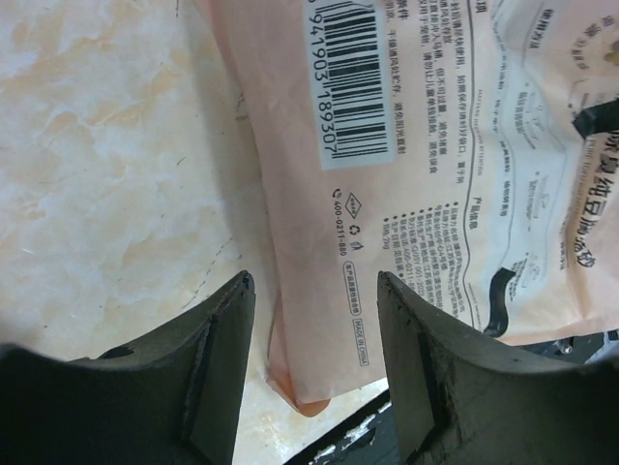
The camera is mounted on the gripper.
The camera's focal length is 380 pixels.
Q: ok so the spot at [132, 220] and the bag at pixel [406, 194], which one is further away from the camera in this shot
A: spot at [132, 220]
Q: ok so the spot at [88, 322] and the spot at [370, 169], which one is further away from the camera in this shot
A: spot at [88, 322]
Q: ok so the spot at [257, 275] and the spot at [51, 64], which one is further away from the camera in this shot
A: spot at [257, 275]
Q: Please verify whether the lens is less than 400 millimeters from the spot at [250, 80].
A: Yep
